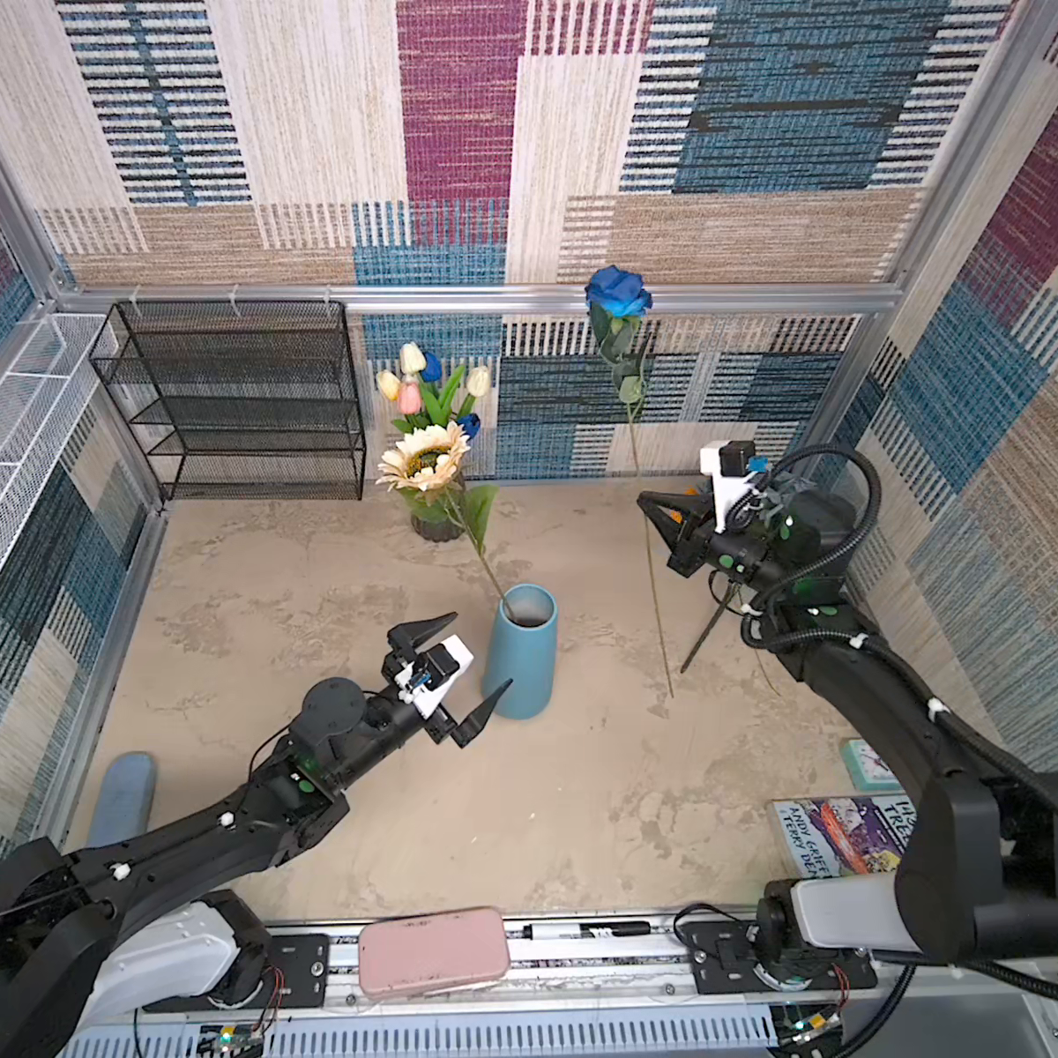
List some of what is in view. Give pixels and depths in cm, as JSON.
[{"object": "grey blue oval object", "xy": [125, 799], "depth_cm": 84.0}, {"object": "pink pencil case", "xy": [470, 948], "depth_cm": 74.7}, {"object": "black wire shelf rack", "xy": [222, 399], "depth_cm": 113.0}]
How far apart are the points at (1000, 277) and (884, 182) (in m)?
0.195
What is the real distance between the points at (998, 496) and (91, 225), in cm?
120.9
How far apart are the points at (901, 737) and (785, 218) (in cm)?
73.0
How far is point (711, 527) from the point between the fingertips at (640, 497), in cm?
10.8
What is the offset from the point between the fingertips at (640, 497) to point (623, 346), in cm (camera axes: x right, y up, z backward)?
-3.6, 16.0, 6.4
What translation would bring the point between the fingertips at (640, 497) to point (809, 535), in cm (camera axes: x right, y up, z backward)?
11.3, -4.8, 16.5
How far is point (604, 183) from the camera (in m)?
0.869
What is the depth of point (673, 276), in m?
0.981
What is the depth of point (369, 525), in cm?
118.2
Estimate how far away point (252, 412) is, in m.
1.147
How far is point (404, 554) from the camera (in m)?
1.137
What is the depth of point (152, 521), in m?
1.256
